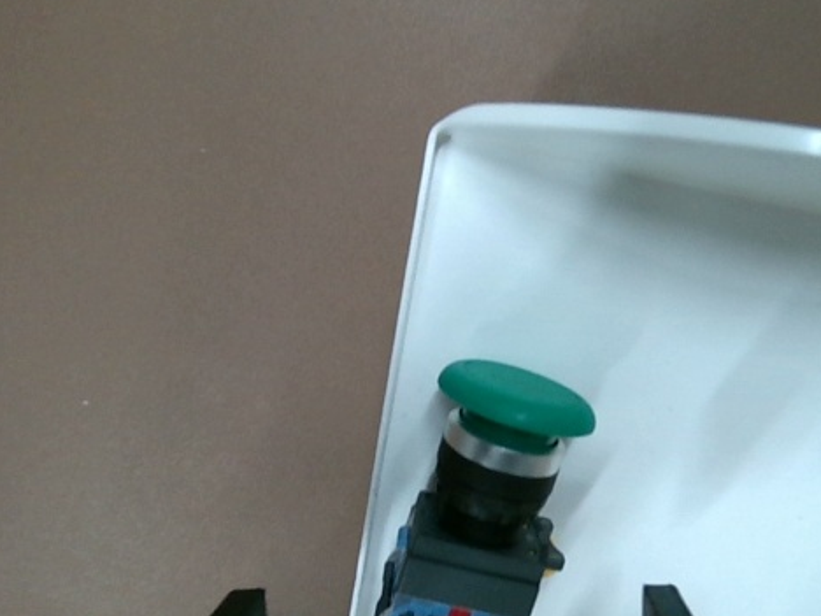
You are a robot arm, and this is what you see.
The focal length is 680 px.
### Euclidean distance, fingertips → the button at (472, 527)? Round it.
2 centimetres.

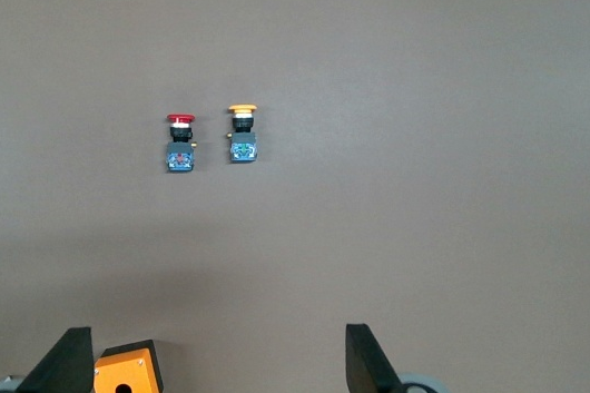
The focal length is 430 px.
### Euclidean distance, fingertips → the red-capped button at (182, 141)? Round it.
45 centimetres.

